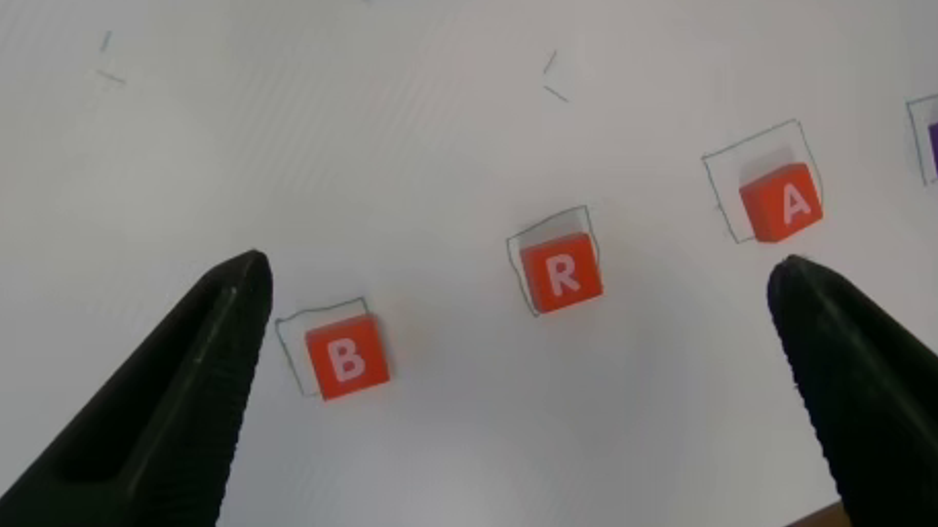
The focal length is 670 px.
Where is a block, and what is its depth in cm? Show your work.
Pixel: (785, 208)
Edges: (747, 214), (815, 192)
Size in pixels = √((815 − 747)² + (214 − 192)²) = 71 px
Actual size ≈ 3.3 cm
Depth = focal length × actual size / size in pixels = 670 × 3.3 / 71 = 31.1 cm
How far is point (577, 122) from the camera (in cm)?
30.5
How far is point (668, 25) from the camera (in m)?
0.309
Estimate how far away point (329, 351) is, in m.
0.279
